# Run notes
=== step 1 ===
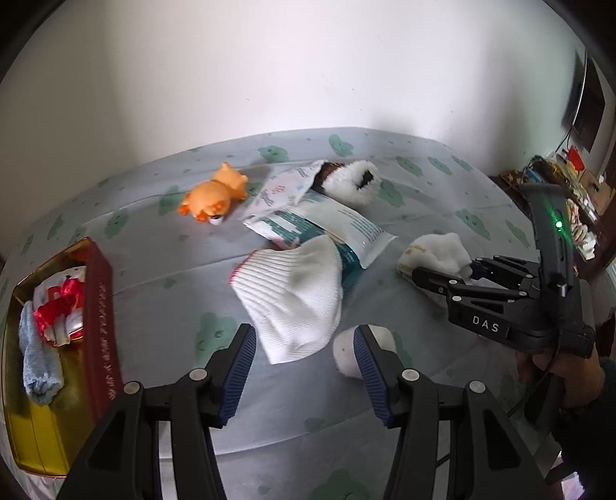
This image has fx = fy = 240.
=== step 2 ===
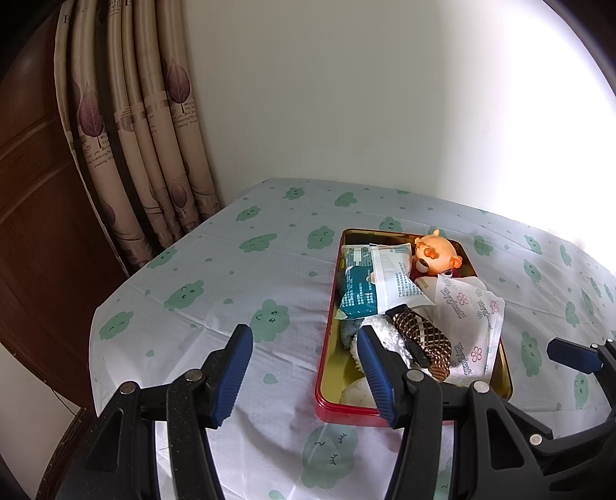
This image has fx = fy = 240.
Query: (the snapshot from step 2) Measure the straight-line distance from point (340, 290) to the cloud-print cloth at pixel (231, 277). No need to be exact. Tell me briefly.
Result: approx 170mm
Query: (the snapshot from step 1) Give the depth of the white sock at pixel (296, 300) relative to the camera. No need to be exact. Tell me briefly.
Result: It's roughly 163mm from the lens.
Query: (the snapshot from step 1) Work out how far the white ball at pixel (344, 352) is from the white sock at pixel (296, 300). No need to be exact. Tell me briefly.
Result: 48mm
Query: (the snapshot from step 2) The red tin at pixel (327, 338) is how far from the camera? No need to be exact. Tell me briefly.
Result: The camera is 185mm from the red tin at pixel (327, 338).
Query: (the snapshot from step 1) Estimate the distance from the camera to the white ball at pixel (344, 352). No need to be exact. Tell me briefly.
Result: Approximately 146mm.
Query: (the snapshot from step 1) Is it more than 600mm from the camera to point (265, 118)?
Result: No.
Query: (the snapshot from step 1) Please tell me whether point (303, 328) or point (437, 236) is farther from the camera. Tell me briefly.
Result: I'd go with point (437, 236).
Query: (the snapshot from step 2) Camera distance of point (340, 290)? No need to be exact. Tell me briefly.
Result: Roughly 232mm.
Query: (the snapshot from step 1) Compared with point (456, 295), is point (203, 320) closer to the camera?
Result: No.
